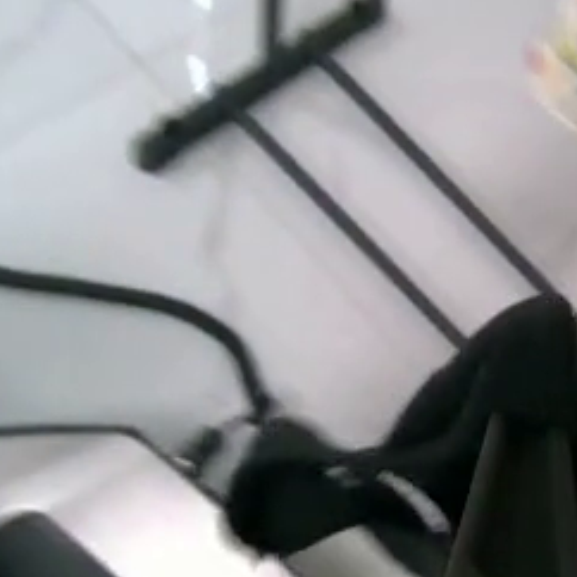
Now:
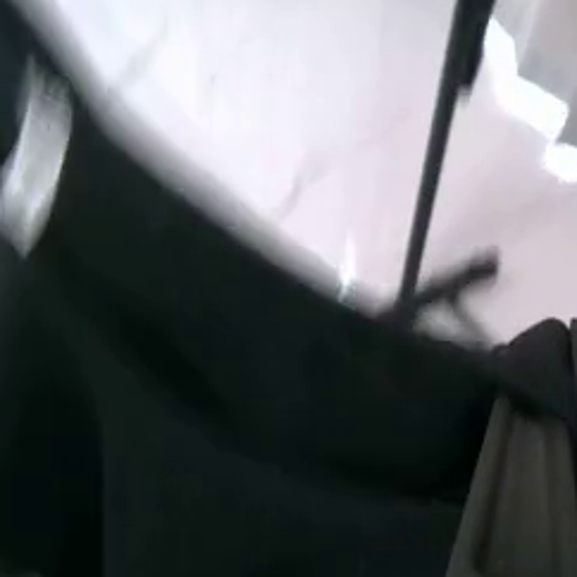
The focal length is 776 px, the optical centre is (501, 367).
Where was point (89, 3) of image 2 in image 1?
out of view
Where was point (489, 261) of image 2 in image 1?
[375, 0]
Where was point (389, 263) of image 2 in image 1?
[244, 12]
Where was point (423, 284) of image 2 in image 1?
[292, 41]
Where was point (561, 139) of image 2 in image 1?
out of view
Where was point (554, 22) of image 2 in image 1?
out of view
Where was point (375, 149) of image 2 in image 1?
out of view
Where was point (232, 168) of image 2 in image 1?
out of view
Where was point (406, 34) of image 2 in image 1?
out of view
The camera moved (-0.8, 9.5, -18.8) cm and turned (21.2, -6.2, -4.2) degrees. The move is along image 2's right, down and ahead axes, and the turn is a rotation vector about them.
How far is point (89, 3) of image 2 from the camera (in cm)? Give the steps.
Match in image 1: out of view, so can't triangulate
Depth: about 149.2 cm
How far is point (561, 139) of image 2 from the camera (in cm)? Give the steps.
Match in image 1: out of view, so can't triangulate
Depth: about 158.9 cm
